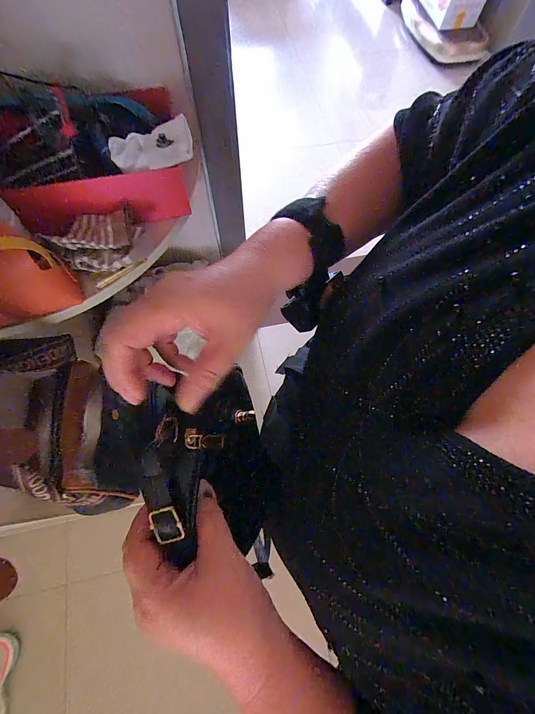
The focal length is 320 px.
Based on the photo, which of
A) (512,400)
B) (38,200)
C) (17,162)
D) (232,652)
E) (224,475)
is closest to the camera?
(512,400)

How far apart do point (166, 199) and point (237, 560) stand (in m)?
0.49

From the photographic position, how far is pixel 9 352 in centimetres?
41.3

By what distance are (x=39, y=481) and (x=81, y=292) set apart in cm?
25.6

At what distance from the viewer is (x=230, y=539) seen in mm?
227

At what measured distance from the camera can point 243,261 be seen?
0.23 meters

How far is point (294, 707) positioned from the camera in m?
0.18

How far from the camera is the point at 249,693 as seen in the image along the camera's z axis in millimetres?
183

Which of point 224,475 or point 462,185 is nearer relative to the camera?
point 462,185

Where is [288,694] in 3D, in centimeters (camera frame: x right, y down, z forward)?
(1.3, 19.9, 18.7)

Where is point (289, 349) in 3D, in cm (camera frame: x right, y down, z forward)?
(3.2, -1.0, 45.3)

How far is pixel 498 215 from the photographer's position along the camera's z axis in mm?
227

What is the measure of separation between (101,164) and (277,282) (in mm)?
374

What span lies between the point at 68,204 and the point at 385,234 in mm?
447

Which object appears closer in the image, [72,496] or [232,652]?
[232,652]

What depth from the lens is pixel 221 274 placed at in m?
0.22

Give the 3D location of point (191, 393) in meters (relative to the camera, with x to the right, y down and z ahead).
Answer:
(-0.048, 0.023, 0.198)

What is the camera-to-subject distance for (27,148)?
0.40m

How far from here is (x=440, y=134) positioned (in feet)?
0.74

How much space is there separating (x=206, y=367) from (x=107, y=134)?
44.6cm

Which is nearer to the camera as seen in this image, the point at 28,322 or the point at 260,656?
the point at 260,656

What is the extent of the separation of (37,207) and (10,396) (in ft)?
0.87

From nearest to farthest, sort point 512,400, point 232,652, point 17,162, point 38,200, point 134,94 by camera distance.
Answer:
point 512,400
point 232,652
point 17,162
point 38,200
point 134,94
